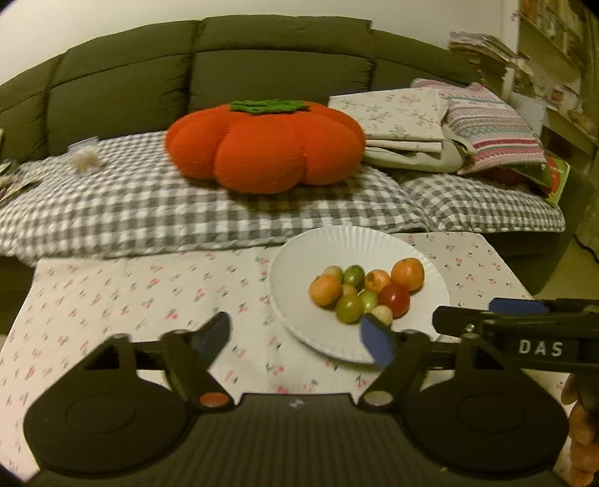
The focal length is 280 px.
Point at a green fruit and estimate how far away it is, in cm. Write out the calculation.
Location: (349, 308)
Endpoints: (347, 295), (351, 324)
Span in the image = √((351 − 347)² + (324 − 295)²) = 29 px
Actual span ≈ 3.1 cm
Distance from the camera = focal length × actual span / span in the image = 280 × 3.1 / 29 = 29.9 cm
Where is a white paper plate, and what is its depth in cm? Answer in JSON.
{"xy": [300, 270], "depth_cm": 32.9}
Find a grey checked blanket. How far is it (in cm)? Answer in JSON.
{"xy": [150, 202], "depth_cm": 37.1}
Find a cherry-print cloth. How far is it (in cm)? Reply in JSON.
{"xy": [131, 300], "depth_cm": 30.1}
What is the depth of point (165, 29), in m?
0.63
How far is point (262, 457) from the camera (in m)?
0.04
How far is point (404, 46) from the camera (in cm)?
74.3
